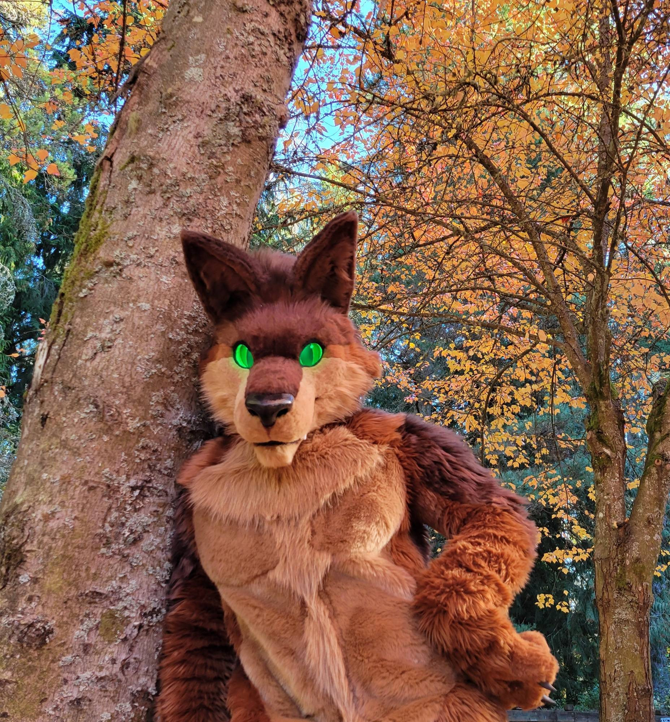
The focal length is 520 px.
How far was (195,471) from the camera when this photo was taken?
48.7 inches

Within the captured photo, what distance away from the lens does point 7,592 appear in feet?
3.46

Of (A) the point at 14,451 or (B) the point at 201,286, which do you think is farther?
(A) the point at 14,451

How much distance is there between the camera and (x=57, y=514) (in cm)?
111

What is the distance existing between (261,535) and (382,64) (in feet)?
14.3

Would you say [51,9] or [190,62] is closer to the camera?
[190,62]

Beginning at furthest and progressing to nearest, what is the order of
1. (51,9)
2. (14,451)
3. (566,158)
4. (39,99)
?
(14,451) → (39,99) → (566,158) → (51,9)

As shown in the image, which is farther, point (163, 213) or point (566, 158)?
point (566, 158)

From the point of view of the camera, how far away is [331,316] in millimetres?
1261

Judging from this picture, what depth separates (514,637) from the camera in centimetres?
104

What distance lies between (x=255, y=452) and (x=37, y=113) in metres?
9.35

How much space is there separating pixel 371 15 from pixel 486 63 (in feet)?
4.75

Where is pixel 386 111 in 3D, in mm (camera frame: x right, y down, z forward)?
(513, -2481, 5207)

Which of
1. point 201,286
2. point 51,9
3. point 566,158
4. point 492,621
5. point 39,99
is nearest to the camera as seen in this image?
point 492,621

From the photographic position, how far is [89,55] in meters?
4.73

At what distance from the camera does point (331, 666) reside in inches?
42.9

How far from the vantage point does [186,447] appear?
4.30ft

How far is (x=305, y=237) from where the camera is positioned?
6.00 meters

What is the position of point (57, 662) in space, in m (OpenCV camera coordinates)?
(-0.54, 0.59, 1.03)

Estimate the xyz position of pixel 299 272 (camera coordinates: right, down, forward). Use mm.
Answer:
(-85, -214, 1267)

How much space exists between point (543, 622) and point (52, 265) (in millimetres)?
13530

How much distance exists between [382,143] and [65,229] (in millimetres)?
9208

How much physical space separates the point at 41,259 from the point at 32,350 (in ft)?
7.24
